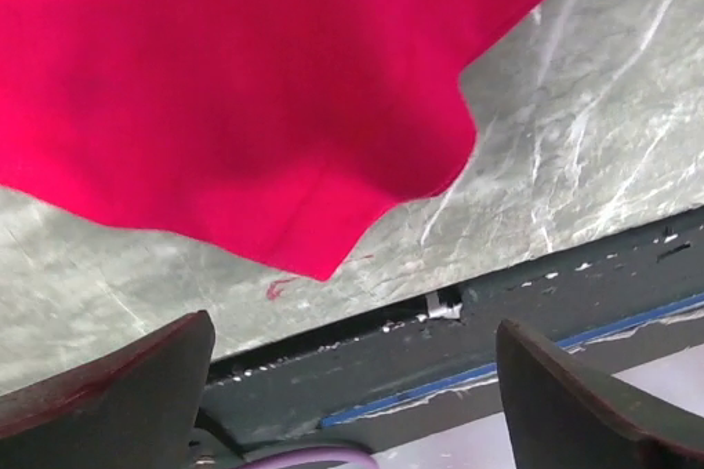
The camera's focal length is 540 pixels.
find the forward offset of the fabric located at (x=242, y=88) from the fingertips along the gripper's axis
In metres, please. Answer in JSON. Answer: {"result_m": 0.031}
how much do we shift the wrist sideways to center the fingers on the fabric
In metres, please. Answer in JSON. Positive means right. Answer: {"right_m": -0.025}
